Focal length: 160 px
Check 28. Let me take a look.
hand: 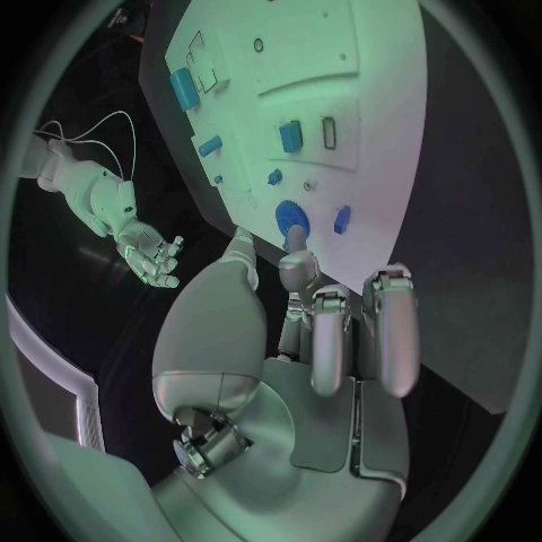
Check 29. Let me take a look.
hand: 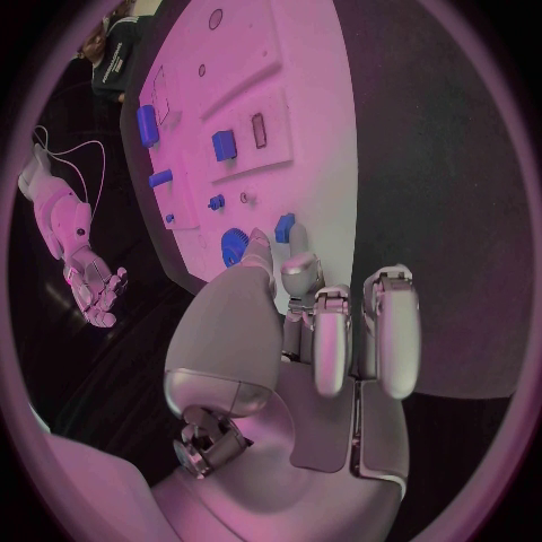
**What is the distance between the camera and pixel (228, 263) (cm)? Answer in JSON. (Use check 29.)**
{"result_cm": 20.8}

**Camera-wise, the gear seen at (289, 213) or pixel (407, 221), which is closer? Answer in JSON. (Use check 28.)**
{"result": "pixel (407, 221)"}

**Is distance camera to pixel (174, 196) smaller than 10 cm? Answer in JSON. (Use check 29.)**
{"result": false}

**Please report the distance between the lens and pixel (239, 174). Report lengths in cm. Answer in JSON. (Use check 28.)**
{"result_cm": 23.6}

